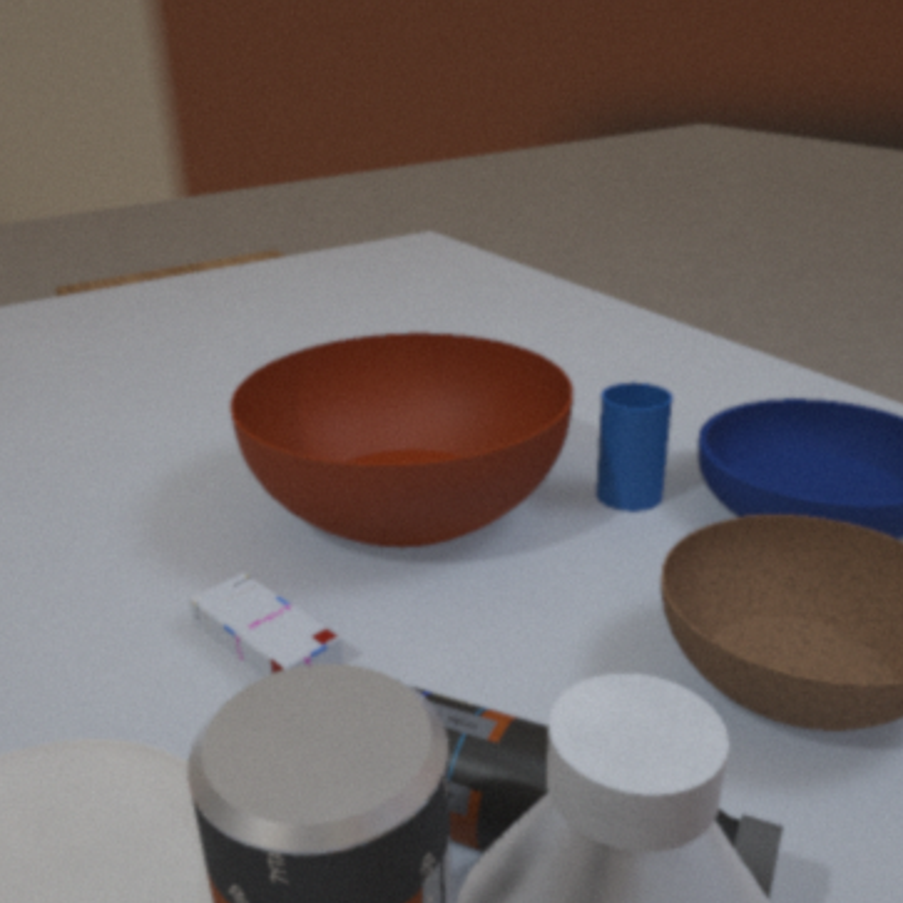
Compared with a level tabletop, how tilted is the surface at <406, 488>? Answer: 83 degrees
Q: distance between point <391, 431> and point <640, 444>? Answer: 0.178 metres
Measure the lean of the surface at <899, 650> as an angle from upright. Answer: 45 degrees
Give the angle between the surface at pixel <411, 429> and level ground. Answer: 44 degrees
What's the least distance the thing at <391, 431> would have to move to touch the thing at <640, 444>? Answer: 0.018 metres
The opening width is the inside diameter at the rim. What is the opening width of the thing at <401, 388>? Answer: 0.197 metres
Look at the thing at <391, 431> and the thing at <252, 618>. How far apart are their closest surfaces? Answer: 0.045 metres
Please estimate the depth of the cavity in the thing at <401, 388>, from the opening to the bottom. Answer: 0.070 metres
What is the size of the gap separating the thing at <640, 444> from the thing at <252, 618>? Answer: 0.209 metres
